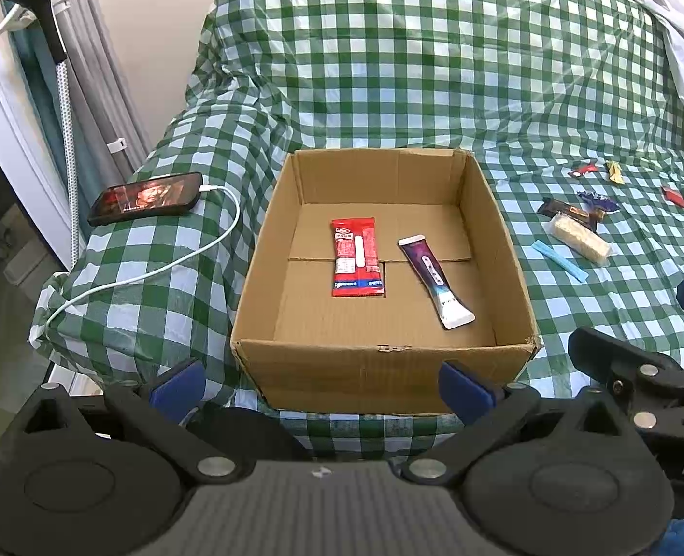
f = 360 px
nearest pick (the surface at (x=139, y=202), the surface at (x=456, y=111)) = surface at (x=139, y=202)
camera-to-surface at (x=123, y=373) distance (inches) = 11.9
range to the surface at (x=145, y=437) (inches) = 2.5
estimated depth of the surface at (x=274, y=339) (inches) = 16.4
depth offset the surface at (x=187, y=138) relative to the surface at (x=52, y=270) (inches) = -15.6
